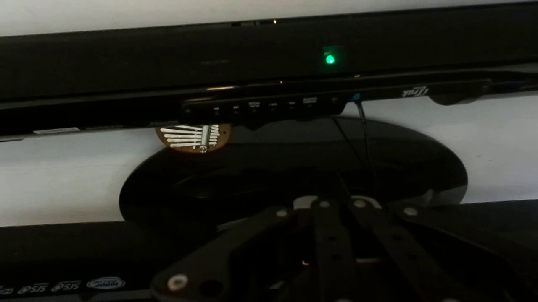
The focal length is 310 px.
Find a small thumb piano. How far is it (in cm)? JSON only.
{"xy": [193, 138], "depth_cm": 27.6}
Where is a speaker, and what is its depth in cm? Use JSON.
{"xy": [147, 67], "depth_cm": 21.1}
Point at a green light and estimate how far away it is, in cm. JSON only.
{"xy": [329, 58], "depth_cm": 21.5}
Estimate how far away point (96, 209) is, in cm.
35.4
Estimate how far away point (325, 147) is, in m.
0.324
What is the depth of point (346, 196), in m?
0.140
